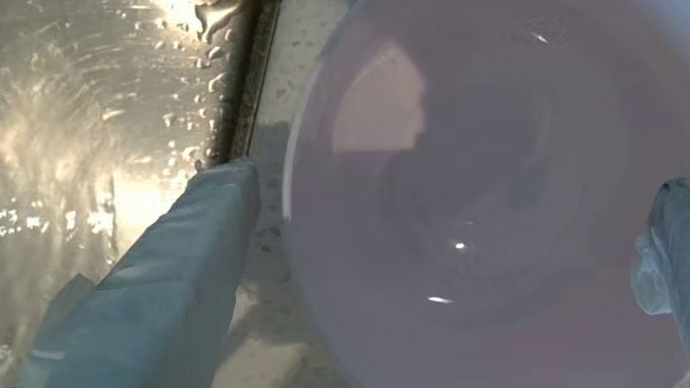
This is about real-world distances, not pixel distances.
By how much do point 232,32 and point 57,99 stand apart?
0.113 m

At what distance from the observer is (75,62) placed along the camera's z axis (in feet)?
1.183

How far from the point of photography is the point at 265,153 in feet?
0.525

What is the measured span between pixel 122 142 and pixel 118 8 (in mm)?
81

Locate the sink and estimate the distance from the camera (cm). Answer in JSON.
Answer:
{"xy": [45, 105], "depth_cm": 36.3}

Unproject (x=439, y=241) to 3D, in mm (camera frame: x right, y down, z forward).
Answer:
(28, 14, 161)

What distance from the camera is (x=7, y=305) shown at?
374mm

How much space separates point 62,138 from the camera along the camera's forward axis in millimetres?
365

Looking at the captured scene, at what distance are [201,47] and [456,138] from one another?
0.247m

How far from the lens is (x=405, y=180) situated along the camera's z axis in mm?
159

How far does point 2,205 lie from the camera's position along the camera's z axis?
0.367 metres

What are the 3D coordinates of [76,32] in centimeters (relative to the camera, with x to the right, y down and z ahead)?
(-16.0, -9.7, 35.8)

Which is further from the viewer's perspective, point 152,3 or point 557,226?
point 152,3

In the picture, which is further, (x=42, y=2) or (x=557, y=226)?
(x=42, y=2)

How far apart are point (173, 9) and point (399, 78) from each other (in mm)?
248

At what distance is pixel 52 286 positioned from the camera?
0.375 meters

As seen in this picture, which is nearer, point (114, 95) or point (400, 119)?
point (400, 119)

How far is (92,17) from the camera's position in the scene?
358mm
